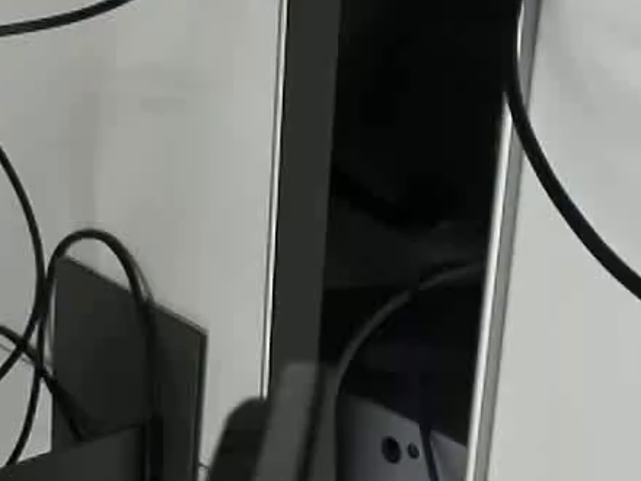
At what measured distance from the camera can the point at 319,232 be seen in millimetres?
651

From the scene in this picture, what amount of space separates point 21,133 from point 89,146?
0.10 m

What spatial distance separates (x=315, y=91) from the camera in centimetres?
62.6

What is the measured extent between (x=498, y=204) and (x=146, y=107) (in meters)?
0.30

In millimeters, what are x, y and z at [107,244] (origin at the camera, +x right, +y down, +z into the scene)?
(-148, 3, 767)

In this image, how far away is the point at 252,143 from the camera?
641 mm

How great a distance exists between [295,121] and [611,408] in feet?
0.83

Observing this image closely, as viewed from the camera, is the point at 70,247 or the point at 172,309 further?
the point at 70,247

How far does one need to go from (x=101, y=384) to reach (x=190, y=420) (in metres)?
0.11

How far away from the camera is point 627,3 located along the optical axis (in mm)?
448

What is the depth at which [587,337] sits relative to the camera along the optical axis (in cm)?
48.3

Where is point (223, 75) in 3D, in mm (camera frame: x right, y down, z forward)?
(-57, -99, 652)

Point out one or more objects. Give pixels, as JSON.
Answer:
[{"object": "looping black cable", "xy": [590, 238]}]

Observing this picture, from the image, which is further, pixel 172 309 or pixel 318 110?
pixel 172 309

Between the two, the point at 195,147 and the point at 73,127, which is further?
the point at 73,127

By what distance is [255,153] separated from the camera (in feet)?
2.10

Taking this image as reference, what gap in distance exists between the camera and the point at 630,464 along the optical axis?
47.3 cm

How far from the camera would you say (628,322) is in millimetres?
465
